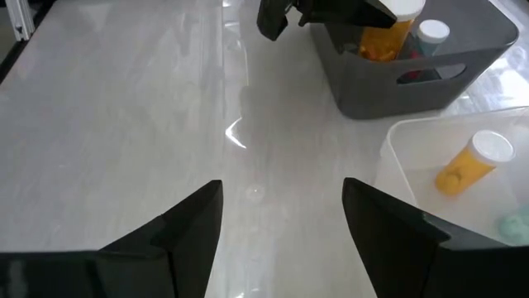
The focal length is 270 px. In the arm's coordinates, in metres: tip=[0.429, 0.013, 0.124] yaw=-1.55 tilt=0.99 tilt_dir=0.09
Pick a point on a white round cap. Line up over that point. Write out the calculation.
White round cap: pixel (491, 147)
Going straight down, the gripper lands at: (292, 265)
Error right in the image ≈ 0.138 m
Error up in the image ≈ 0.058 m
Image right, in the arm's axes = (cos(yaw), sin(yaw)) = (cos(-1.55), sin(-1.55)) = (0.021, -1.000)
Image up, in the arm's axes = (-sin(yaw), cos(yaw)) = (1.000, 0.021)
Move = error right × image right + error up × image up = 0.138 × (0.021, -1.000) + 0.058 × (1.000, 0.021) = (0.061, -0.137) m
New position = tip + move = (0.429, 0.013) + (0.061, -0.137) = (0.490, -0.124) m
Length of the move = √(0.061² + (-0.137)²) = 0.150 m
Lined up before the move (within 0.02 m)? 0.150 ≥ 0.02, so no
